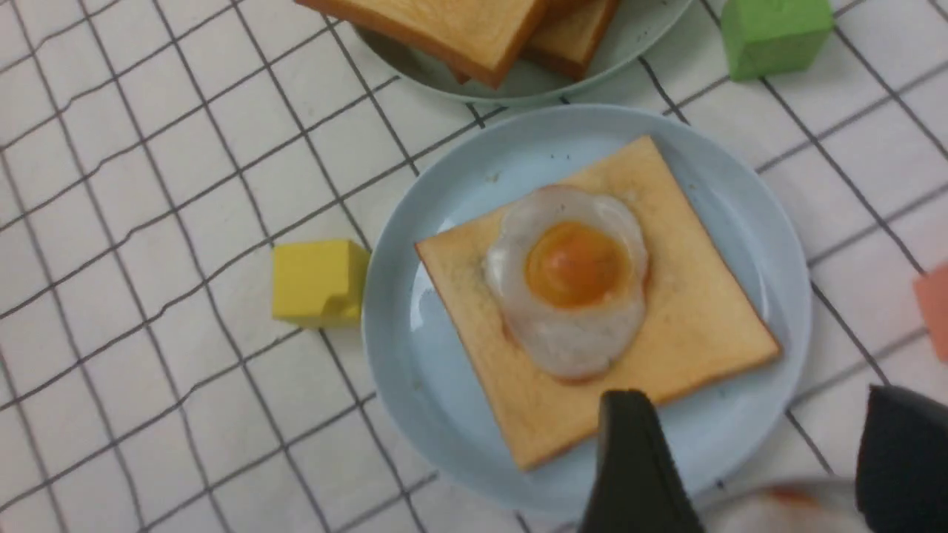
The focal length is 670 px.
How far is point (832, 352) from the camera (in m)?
0.27
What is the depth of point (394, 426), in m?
0.28
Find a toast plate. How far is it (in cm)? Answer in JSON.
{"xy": [538, 146], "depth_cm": 30.9}
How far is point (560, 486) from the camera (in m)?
0.28
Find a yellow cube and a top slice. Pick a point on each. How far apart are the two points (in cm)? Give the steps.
Yellow cube: at (321, 267), depth: about 28.7 cm
Top slice: at (472, 32), depth: about 29.2 cm
Offset across the image: about 12.1 cm
Depth offset = 29.2 - 28.7 = 0.5 cm
Total distance = sqrt(offset across the image^2 + depth offset^2) = sqrt(12.1^2 + 0.5^2) = 12.1 cm
